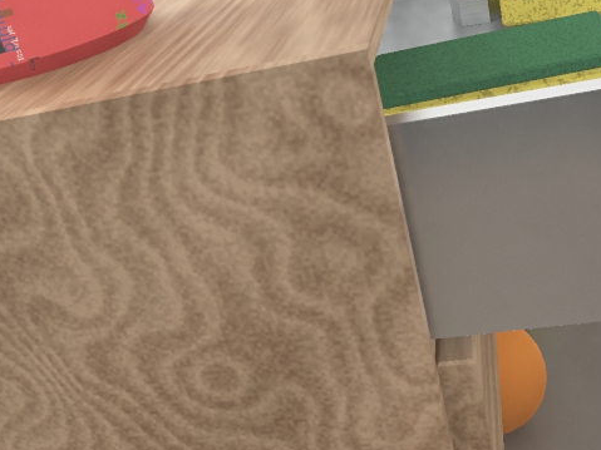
From the viewpoint of this photo, the nut at (x=476, y=5) is 21.3 inches away.
For the spot at (x=364, y=87) versus the spot at (x=251, y=359), the deeper object is the spot at (x=251, y=359).
Checking the spot at (x=496, y=45) against the spot at (x=102, y=330), the farther from the camera turns out to be the spot at (x=496, y=45).
The range from the camera to the spot at (x=451, y=319) is 9.6 inches.
The depth of the spot at (x=310, y=109) is 8.2 inches.
The distance from the camera to the spot at (x=285, y=364) is 9.7 inches.
